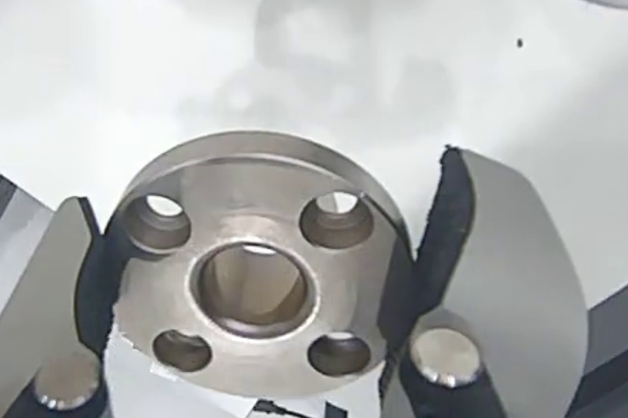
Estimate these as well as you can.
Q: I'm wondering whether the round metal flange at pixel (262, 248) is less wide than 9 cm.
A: yep
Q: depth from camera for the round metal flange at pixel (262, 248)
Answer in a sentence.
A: The depth of the round metal flange at pixel (262, 248) is 0.120 m.
